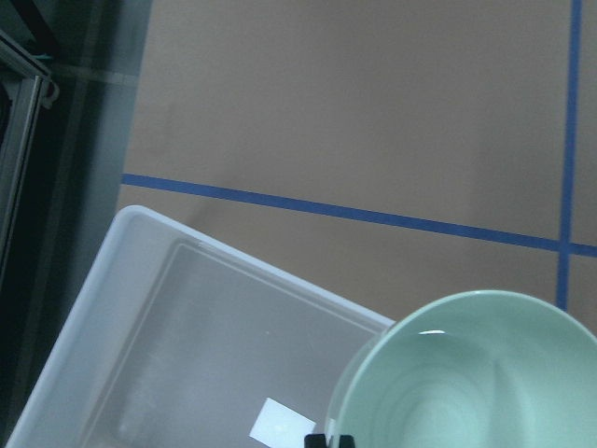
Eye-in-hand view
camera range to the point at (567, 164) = 0.406 m
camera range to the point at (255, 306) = 0.382 m
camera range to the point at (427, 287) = 0.390 m
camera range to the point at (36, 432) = 0.358 m
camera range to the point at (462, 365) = 0.211 m
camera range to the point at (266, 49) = 0.409 m
